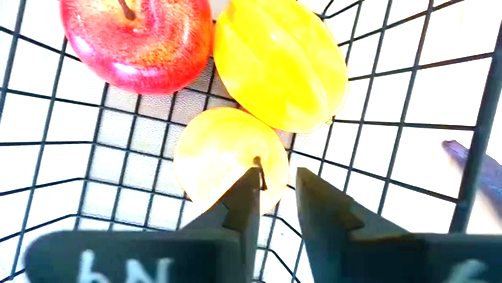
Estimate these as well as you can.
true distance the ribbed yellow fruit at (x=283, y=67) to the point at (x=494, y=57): 3.5 inches
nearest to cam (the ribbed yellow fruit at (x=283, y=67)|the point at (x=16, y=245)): The ribbed yellow fruit at (x=283, y=67)
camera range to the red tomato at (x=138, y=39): 5.0 inches
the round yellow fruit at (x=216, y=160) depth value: 5.1 inches
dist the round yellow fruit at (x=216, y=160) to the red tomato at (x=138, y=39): 2.8 inches
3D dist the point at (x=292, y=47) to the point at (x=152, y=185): 5.7 inches
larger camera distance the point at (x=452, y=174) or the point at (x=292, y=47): The point at (x=452, y=174)
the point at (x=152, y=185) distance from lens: 7.9 inches
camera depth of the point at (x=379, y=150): 8.7 inches
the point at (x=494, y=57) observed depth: 3.7 inches
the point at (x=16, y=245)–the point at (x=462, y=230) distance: 10.9 inches
